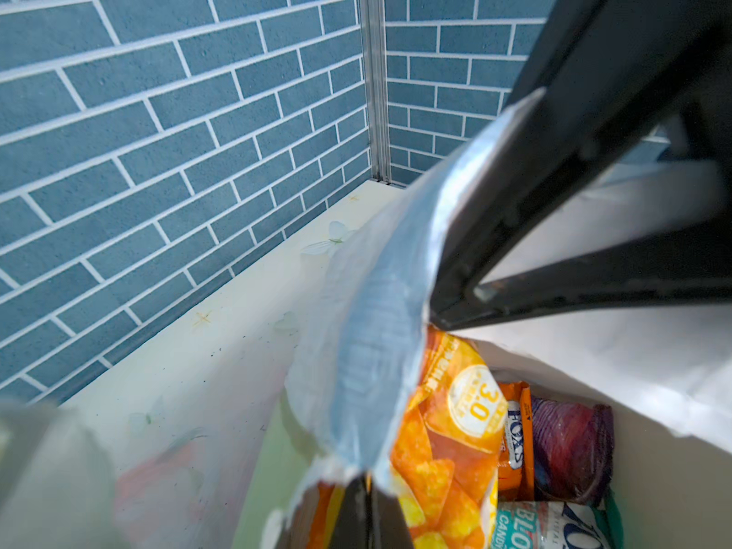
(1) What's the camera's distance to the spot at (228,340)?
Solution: Around 16.5 inches.
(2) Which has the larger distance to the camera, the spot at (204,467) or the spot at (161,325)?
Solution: The spot at (161,325).
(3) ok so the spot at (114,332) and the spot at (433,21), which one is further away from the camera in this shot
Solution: The spot at (433,21).
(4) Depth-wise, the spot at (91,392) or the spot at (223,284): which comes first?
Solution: The spot at (91,392).
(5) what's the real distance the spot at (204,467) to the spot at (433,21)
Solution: Around 27.3 inches.
